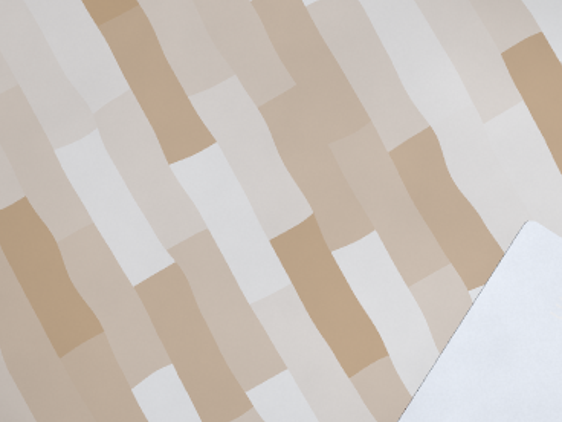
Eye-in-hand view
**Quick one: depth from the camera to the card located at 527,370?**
21.9 cm.

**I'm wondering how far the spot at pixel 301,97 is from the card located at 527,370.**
11.8 cm.

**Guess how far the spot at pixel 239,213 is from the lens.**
22.3 cm.

